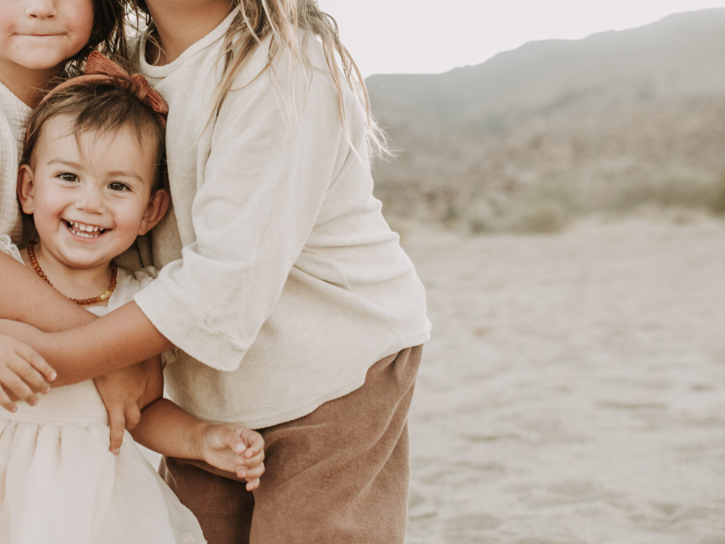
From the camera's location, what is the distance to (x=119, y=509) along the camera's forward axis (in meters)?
1.64

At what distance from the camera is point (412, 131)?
4142 centimetres

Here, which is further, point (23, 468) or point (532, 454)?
point (532, 454)

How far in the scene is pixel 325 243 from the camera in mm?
1789

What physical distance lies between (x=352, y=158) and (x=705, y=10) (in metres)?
53.1

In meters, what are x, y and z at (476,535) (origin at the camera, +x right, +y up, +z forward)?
(0.40, -0.95, 3.60)

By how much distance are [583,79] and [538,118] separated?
5.96 metres

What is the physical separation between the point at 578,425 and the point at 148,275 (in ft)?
12.0

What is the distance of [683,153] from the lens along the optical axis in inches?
1328

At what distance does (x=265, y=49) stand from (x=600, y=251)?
13119mm

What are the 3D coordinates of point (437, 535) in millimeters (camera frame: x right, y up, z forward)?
(262, -961, 3627)

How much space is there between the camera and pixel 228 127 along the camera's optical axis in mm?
1642

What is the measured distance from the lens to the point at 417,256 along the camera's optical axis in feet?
51.2

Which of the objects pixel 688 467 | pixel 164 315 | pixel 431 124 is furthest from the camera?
pixel 431 124

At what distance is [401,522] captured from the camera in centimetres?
191

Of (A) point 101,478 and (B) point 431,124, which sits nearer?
(A) point 101,478

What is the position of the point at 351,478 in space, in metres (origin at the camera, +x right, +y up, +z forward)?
(-0.03, -0.38, 1.81)

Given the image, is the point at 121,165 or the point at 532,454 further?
the point at 532,454

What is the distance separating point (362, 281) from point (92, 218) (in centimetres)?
53

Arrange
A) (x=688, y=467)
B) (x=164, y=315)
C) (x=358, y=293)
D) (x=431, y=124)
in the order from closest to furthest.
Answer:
(x=164, y=315) < (x=358, y=293) < (x=688, y=467) < (x=431, y=124)

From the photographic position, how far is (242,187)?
1605mm

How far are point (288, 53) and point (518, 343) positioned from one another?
5.99 metres

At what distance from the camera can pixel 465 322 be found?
8.49 m
